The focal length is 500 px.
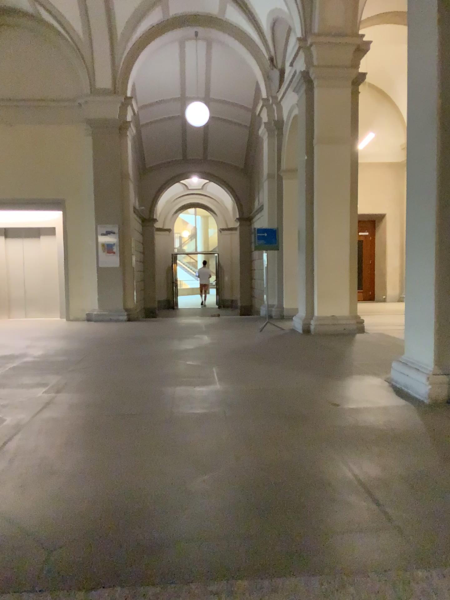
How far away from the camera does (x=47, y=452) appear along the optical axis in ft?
9.74

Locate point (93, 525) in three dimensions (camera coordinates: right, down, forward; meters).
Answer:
(-0.57, 0.97, 2.12)

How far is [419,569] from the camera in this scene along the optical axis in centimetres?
179

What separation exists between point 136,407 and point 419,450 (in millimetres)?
2063

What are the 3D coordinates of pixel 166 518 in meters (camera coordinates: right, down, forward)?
(-0.26, 0.96, 2.17)

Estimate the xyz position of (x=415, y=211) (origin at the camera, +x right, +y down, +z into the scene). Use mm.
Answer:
(1588, -734, 4176)

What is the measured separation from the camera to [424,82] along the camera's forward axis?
4012mm

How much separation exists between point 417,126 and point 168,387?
10.1 feet

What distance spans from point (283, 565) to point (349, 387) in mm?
2764

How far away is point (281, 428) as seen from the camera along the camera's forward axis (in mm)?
3326

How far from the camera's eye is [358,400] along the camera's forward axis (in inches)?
157

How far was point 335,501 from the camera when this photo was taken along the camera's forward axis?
2.29 metres

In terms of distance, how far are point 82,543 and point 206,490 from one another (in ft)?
2.17

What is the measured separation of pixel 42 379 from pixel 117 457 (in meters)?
2.20

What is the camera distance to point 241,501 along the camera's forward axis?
90.7 inches

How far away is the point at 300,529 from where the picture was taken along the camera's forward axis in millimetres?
2055

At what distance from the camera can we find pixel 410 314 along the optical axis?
172 inches

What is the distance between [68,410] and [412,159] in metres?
3.47
